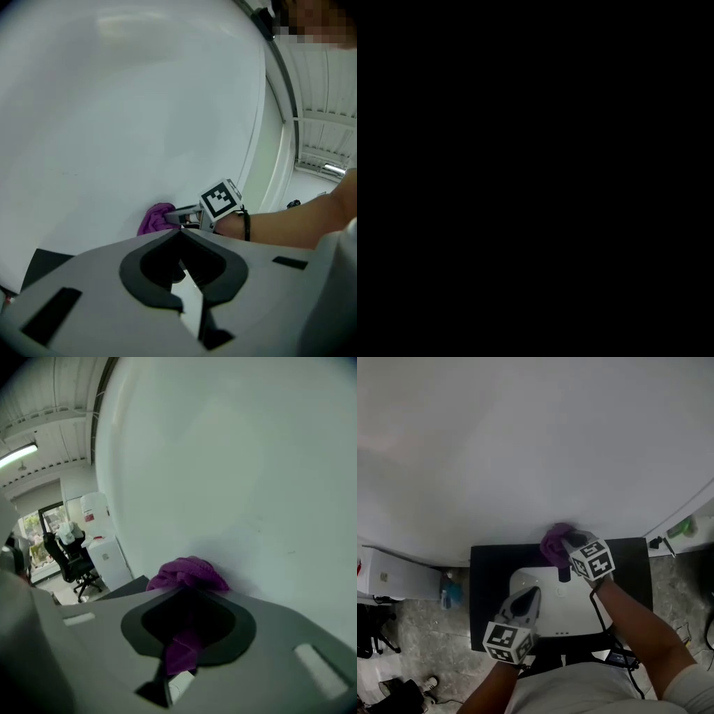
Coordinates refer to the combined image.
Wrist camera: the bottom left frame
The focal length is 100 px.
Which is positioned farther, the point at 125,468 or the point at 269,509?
the point at 125,468

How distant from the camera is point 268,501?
5.9 centimetres

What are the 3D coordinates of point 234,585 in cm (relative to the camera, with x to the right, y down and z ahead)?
(6.7, 6.3, 11.2)

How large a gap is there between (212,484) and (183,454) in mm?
52

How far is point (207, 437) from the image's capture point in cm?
7.3

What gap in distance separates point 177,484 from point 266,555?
12.6cm

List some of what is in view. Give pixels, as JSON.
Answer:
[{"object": "cloth", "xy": [185, 574]}]

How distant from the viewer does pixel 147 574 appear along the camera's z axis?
0.44m

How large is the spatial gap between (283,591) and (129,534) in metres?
0.47

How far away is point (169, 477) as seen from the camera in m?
0.13

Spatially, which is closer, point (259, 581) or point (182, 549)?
point (259, 581)

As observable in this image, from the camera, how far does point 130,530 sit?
0.39 meters

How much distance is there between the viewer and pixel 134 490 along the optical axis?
237 mm

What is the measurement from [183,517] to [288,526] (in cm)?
11.4

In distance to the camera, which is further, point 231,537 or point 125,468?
point 125,468

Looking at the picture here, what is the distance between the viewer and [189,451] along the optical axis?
95 millimetres

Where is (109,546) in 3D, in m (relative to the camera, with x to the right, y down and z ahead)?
(-0.702, 0.116, 0.994)

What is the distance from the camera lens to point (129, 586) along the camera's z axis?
419 millimetres
